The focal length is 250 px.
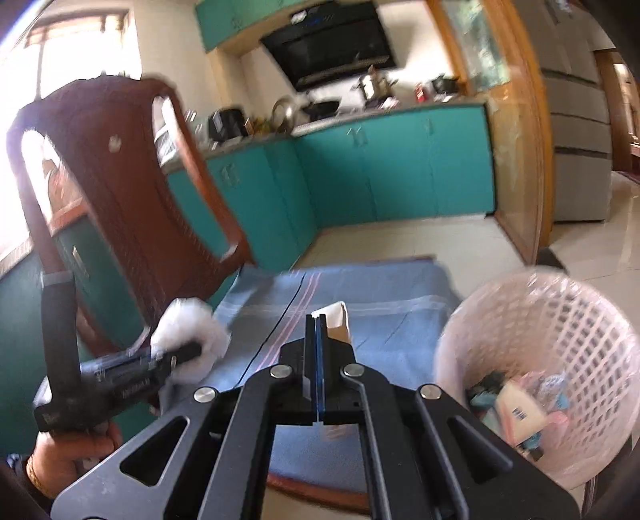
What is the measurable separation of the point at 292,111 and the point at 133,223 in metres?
1.617

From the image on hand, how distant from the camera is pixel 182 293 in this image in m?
0.384

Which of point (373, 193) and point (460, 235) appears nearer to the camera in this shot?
point (460, 235)

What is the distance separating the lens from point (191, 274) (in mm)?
412

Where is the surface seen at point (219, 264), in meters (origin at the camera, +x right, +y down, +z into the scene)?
(-0.197, 0.010, 0.474)

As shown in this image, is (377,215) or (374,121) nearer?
(374,121)

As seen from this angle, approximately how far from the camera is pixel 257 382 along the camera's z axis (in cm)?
7.4

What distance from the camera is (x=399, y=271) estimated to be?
41.1 centimetres

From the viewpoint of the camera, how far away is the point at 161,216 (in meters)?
0.377

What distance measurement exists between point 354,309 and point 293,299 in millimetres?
129

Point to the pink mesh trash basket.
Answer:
(560, 332)

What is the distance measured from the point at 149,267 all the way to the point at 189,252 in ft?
0.310

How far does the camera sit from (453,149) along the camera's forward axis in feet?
3.958

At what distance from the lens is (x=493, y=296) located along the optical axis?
24.0 cm

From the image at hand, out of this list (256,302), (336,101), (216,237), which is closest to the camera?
(256,302)

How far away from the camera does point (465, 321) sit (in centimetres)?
22.7

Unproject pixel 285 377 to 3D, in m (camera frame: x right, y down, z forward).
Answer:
(-0.011, 0.041, 0.078)

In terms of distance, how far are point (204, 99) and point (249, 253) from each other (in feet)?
5.294
